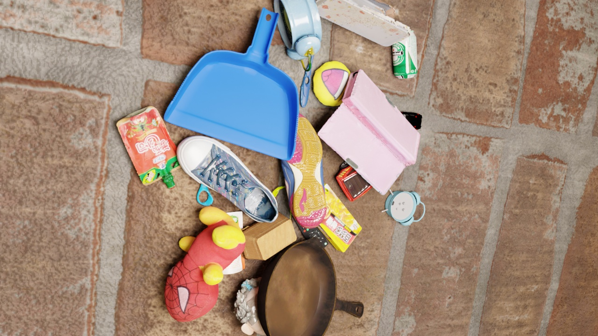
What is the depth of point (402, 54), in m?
0.933
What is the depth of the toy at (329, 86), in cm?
90.2
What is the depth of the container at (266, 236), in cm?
87.2
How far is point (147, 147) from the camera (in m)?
0.753
